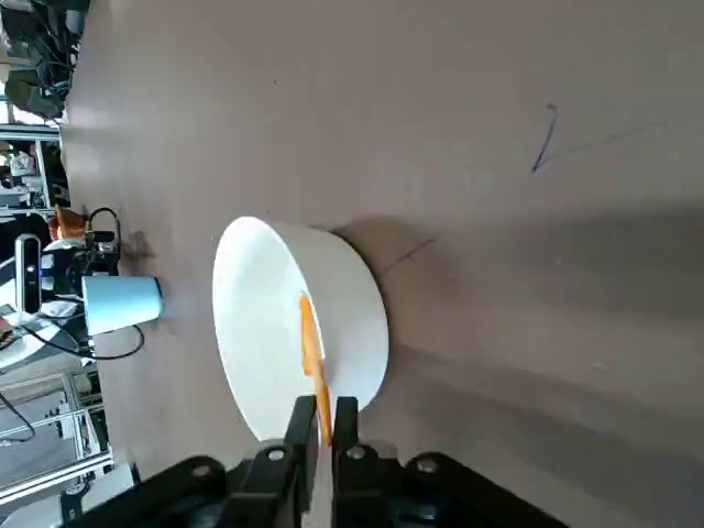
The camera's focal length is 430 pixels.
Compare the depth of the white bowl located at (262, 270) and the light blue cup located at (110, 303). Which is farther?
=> The light blue cup
